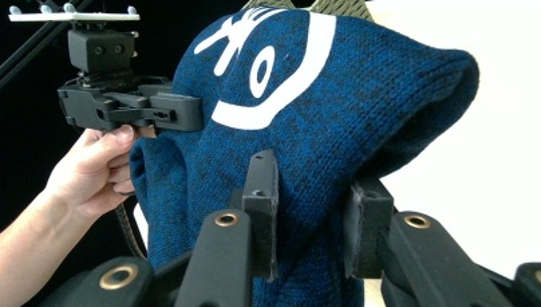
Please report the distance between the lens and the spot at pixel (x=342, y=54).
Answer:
The camera sees the spot at pixel (x=342, y=54) at a depth of 81 millimetres.
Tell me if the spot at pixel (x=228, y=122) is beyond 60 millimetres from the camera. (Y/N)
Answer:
Y
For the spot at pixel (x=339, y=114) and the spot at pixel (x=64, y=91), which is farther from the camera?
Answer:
Between the spot at pixel (x=339, y=114) and the spot at pixel (x=64, y=91), the object deeper in the scene is the spot at pixel (x=64, y=91).
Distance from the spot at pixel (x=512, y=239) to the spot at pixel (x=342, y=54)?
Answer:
Taking depth into account, the spot at pixel (x=342, y=54) and the spot at pixel (x=512, y=239) are 217 millimetres apart.
